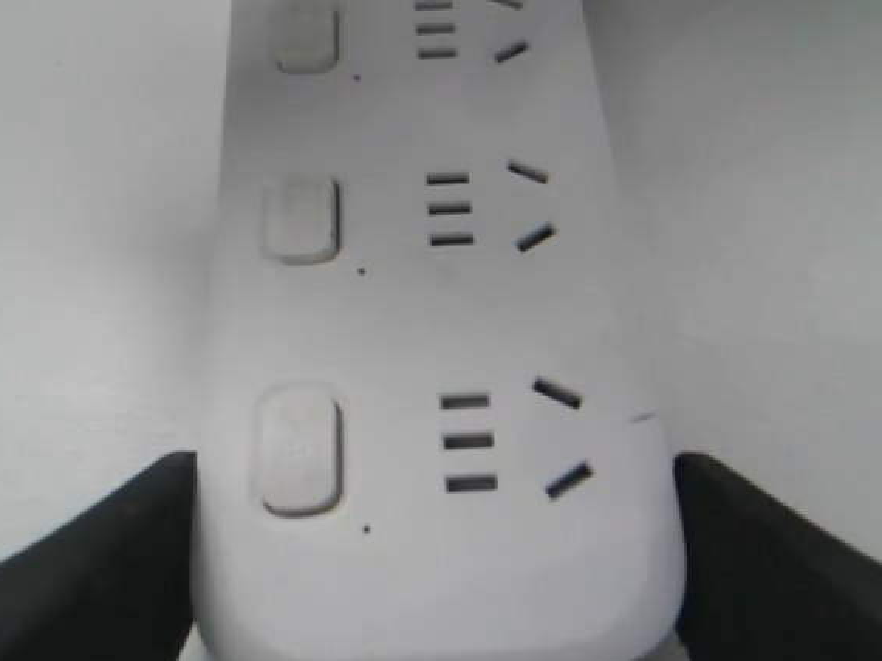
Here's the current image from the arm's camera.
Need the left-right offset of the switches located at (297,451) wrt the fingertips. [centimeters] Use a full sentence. The side offset from the fingertips to the switches located at (297,451) works out to 2.1 cm to the left.
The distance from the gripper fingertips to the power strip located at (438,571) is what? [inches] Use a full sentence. The separation between the fingertips and the power strip located at (438,571) measures 0.8 in.
